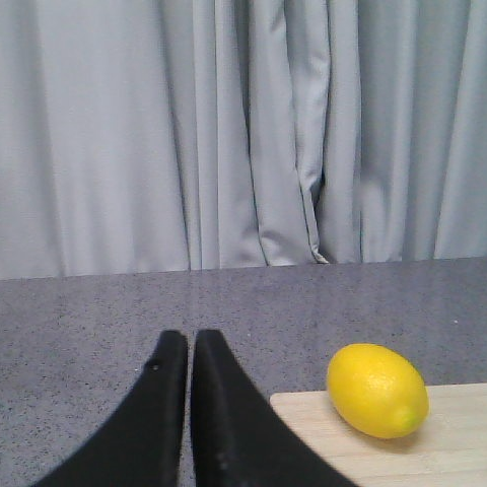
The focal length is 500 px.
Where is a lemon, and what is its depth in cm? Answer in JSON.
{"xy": [376, 390], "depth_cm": 37.1}
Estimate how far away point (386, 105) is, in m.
0.71
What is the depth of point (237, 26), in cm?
66.7
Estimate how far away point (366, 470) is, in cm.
36.4
